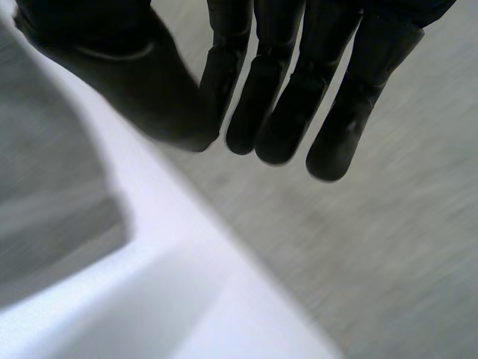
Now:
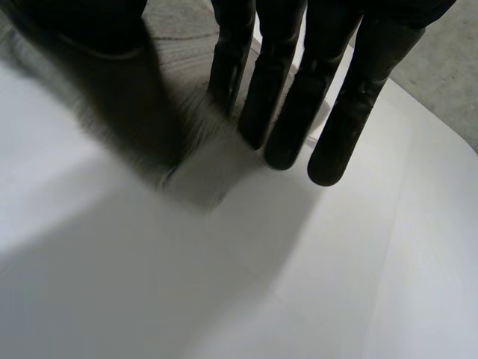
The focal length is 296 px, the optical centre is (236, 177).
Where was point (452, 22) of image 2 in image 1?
[314, 269]
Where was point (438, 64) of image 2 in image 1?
[306, 297]
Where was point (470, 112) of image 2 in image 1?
[331, 341]
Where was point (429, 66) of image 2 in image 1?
[300, 297]
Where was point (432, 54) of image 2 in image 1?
[301, 288]
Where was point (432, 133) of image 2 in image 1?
out of view
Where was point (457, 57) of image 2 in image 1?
[319, 296]
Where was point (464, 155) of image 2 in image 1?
out of view
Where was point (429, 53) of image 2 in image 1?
[300, 287]
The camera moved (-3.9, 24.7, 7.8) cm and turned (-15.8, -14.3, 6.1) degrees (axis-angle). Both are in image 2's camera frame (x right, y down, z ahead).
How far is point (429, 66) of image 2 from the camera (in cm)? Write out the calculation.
Same point in image 1: (300, 297)
Lens distortion: small
Corrected for the turn = (300, 297) rotated by (15.8, 14.3, -6.1) degrees = (385, 204)
Disparity in y = 204 − 66 = 138 px
Pixels from centre = 204 − 177 = 27 px
Depth = (focal length × move down − pixels from centre × move ahead) / disparity = (296 × 24.7 − 27 × 7.8) / 138 = (7311.2 − 210.6) / 138 = 7100.6 / 138 = 51.5 cm
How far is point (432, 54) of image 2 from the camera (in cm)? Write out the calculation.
Same point in image 1: (301, 288)
Lens distortion: small
Corrected for the turn = (301, 288) rotated by (15.8, 14.3, -6.1) degrees = (386, 196)
Disparity in y = 196 − 54 = 142 px
Pixels from centre = 196 − 177 = 19 px
Depth = (focal length × move down − pixels from centre × move ahead) / disparity = (296 × 24.7 − 19 × 7.8) / 142 = (7311.2 − 148.2) / 142 = 7163 / 142 = 50.4 cm
